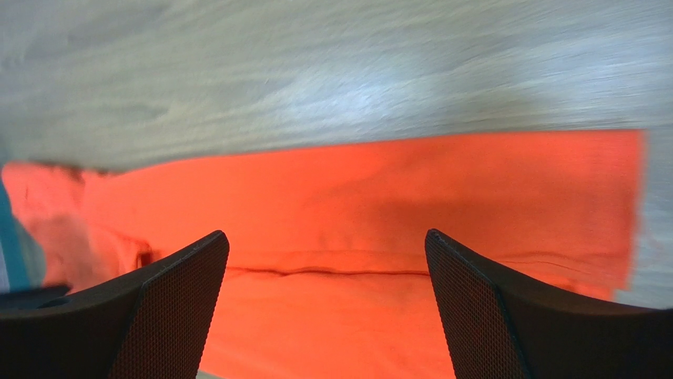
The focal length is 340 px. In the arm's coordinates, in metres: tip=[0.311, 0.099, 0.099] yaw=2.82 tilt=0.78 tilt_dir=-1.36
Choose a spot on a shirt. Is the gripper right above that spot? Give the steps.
Shirt: pixel (395, 221)
Where the gripper would land: (390, 196)
Error right in the picture ≈ 0.003 m
Error up in the picture ≈ -0.017 m
Picture right, in the arm's axes = (cos(yaw), sin(yaw)) = (cos(2.82), sin(2.82)) = (-0.949, 0.316)
Picture up, in the arm's axes = (-sin(yaw), cos(yaw)) = (-0.316, -0.949)
Move = error right × picture right + error up × picture up = 0.003 × (-0.949, 0.316) + (-0.017) × (-0.316, -0.949) = (0.003, 0.017) m
New position = tip + move = (0.311, 0.099) + (0.003, 0.017) = (0.314, 0.116) m
Length of the move = √(0.003² + 0.017²) = 0.017 m
Lined up (within 0.02 m)? 0.017 < 0.02, so yes
